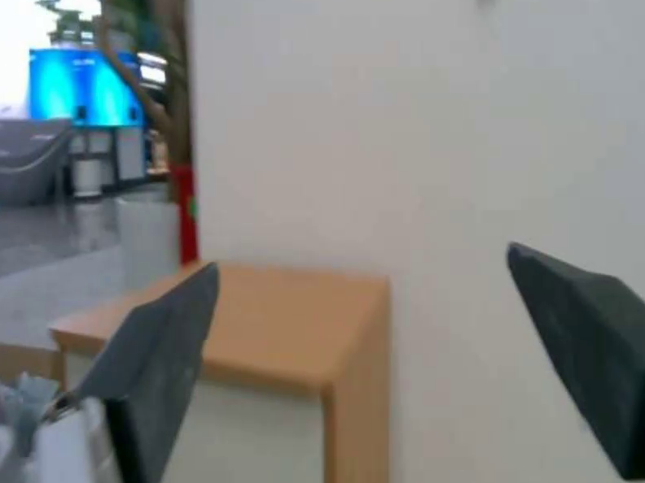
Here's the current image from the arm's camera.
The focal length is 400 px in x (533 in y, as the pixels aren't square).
The 3D distance between point (348, 58) and point (304, 117) comes to 115 mm.
In camera coordinates, the table at pixel (283, 319) has a depth of 558 mm.
Seen from the camera, of point (460, 30) and point (304, 117) the further one is point (304, 117).
The distance from the camera to point (467, 117) is 668 mm.
The z-distance from the camera to point (348, 58) is 715 mm.
Seen from the camera, point (325, 285) lies at a depth of 686 mm.
The table at pixel (283, 319) lies at a distance from point (467, 117) of about 401 mm.
